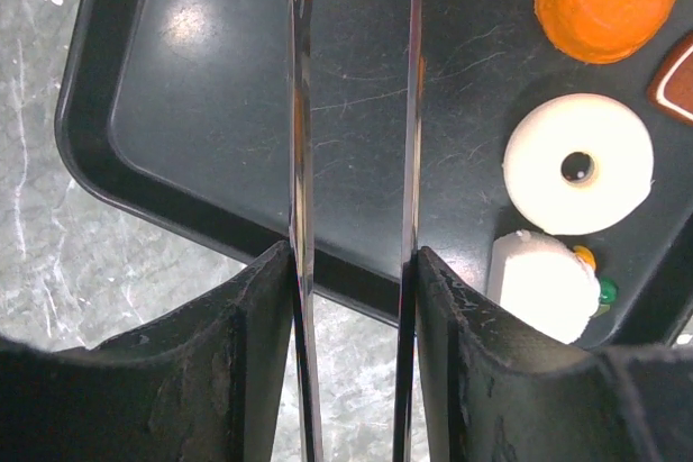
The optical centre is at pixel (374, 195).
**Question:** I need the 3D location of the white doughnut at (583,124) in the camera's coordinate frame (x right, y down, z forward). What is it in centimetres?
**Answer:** (9.6, -3.3, 22.3)

